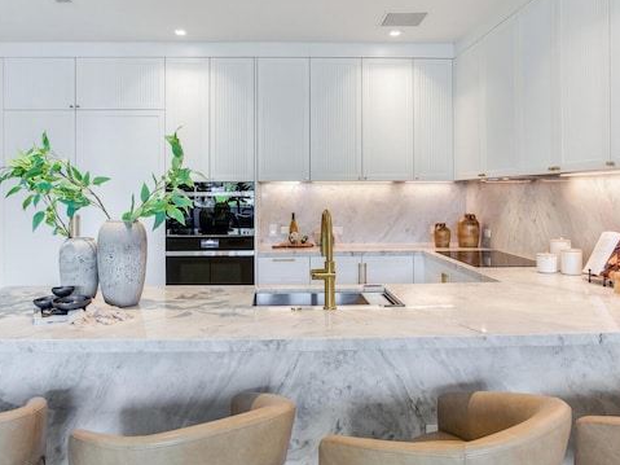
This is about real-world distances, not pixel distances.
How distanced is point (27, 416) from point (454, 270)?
9.13 feet

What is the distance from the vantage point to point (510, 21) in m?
3.06

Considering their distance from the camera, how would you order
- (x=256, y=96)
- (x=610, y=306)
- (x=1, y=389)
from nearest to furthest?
(x=1, y=389) < (x=610, y=306) < (x=256, y=96)

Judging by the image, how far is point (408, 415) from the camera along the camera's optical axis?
1672 millimetres

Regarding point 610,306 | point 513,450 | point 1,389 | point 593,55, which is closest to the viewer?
point 513,450

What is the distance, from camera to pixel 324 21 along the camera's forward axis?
137 inches

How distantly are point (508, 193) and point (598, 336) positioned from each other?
2.46m

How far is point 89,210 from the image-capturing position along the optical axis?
13.5 ft

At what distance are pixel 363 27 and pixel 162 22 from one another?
1.52 meters

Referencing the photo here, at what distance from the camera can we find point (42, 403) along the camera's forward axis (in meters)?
1.24

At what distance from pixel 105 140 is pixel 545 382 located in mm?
3673

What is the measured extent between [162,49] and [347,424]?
3.45 meters

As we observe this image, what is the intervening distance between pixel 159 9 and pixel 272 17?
30.9 inches

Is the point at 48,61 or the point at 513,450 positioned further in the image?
the point at 48,61

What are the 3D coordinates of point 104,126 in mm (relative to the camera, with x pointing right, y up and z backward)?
(-1742, 901, -3996)

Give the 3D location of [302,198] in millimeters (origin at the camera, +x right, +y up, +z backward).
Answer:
(-75, 322, -4507)

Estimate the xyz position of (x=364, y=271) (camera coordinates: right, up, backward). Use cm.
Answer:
(44, -31, -399)

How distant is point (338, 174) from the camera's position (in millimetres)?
4137

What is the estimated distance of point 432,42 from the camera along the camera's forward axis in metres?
4.06

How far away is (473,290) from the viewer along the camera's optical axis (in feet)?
7.17

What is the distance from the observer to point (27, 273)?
4.10 metres

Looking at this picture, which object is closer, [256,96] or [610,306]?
[610,306]

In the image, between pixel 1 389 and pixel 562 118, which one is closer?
pixel 1 389
